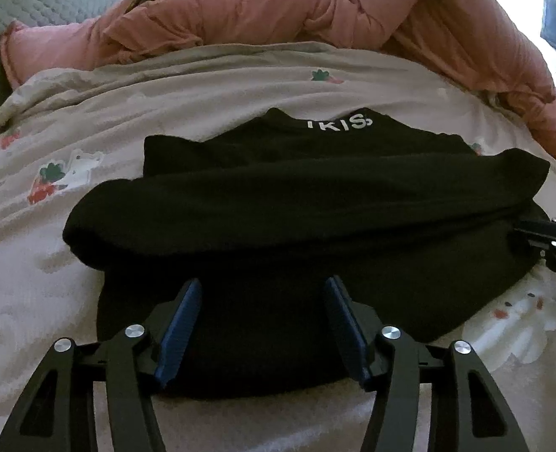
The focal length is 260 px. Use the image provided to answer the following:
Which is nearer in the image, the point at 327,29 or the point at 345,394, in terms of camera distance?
the point at 345,394

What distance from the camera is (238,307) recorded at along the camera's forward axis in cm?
12.0

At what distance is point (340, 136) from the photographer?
0.851 feet

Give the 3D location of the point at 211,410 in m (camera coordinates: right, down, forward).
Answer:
(-0.030, 0.087, 0.097)

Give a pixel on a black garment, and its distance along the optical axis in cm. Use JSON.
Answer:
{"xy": [304, 203], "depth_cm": 14.8}

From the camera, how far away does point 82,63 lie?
350 millimetres

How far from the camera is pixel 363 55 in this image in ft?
1.47

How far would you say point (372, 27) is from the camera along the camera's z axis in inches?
15.91

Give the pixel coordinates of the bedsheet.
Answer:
(31,287)

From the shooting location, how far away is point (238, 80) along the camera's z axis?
359 mm

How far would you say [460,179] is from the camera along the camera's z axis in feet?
0.61

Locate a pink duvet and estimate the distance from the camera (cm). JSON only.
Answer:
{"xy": [304, 5], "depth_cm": 39.0}

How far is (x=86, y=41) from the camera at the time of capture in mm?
362

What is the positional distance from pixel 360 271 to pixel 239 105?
0.851ft

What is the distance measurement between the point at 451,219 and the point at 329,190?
0.318 feet

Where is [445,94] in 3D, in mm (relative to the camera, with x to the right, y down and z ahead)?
(377, -284, 432)

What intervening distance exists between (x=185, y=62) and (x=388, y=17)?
443 mm

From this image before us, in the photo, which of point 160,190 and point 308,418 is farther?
point 160,190

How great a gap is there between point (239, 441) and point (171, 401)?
0.04 m

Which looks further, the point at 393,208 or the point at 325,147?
the point at 325,147
